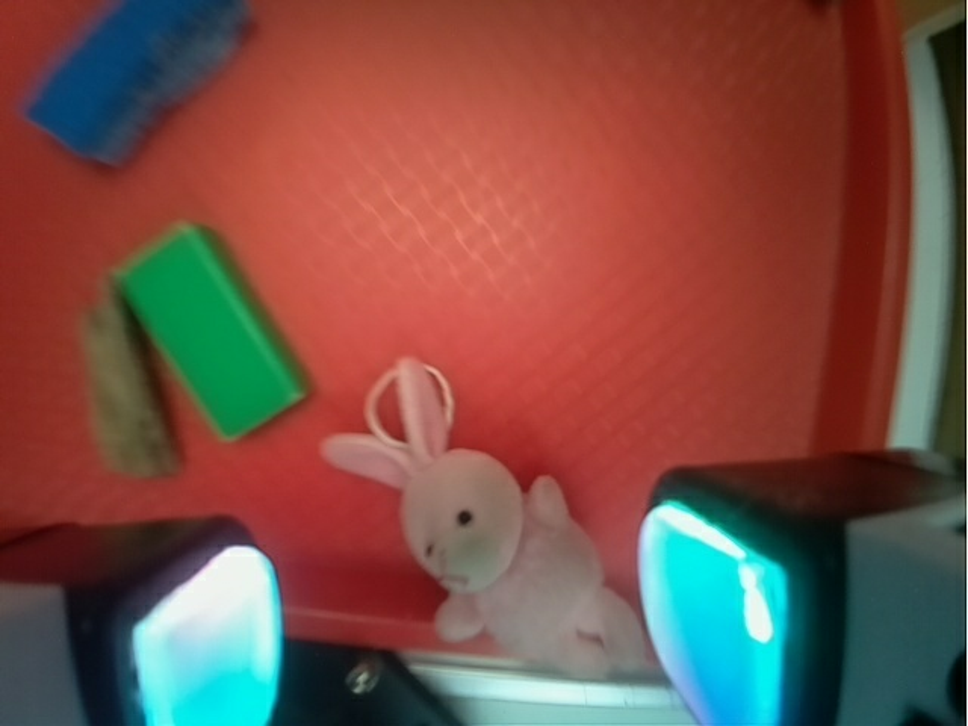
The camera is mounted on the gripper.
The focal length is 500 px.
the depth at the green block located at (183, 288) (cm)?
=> Its depth is about 14.2 centimeters.
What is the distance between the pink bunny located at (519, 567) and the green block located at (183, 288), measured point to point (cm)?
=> Looks like 12.5 centimeters.
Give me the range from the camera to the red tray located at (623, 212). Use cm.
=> It's 15.6 centimeters away.
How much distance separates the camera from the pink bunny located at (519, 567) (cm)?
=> 13.7 centimeters from the camera.
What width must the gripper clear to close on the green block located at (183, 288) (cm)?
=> Probably around 3.0 centimeters.
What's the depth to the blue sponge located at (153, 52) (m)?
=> 0.132 meters or so.
